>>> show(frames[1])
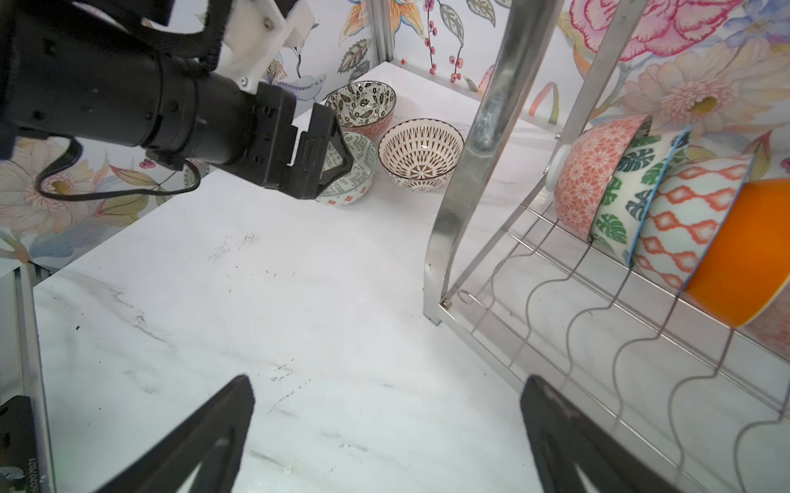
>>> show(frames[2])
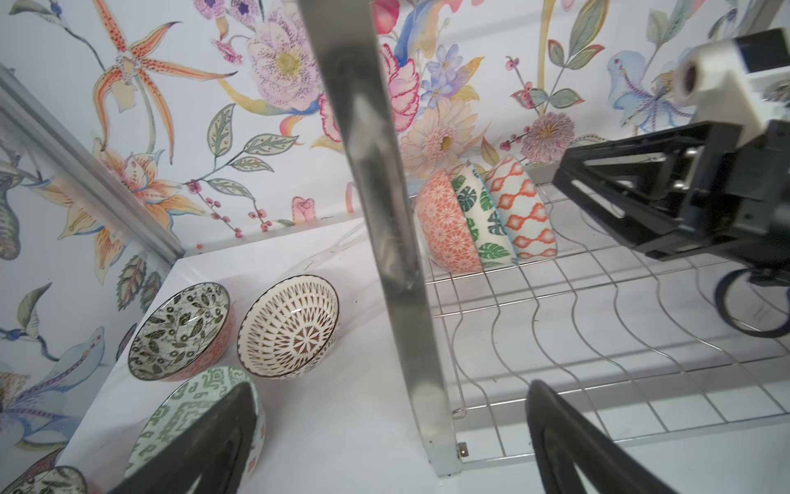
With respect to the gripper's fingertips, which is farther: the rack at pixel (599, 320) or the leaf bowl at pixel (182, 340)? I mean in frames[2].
The leaf bowl

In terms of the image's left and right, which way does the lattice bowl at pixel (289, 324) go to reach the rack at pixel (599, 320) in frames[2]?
Right

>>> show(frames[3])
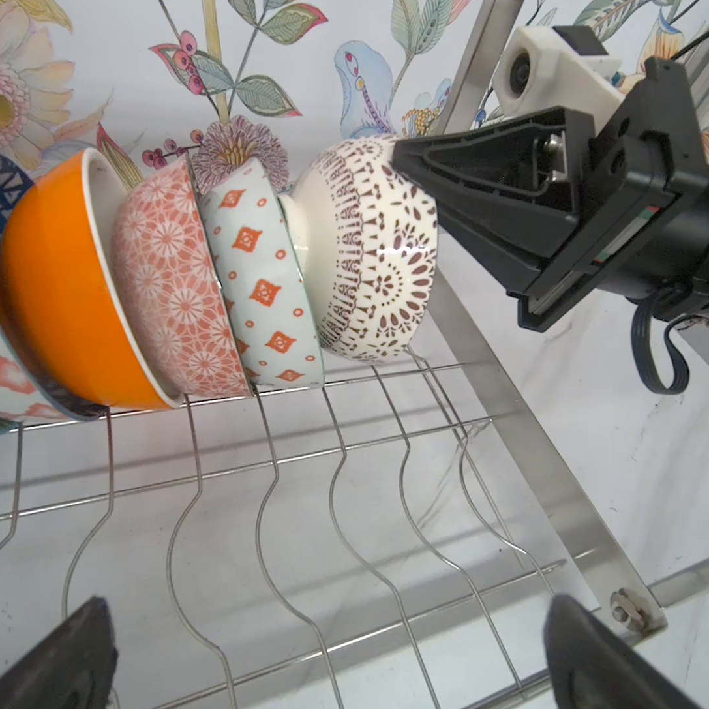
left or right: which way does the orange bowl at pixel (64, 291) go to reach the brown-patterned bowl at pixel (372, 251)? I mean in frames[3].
Right

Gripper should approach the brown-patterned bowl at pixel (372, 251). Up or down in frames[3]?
Up

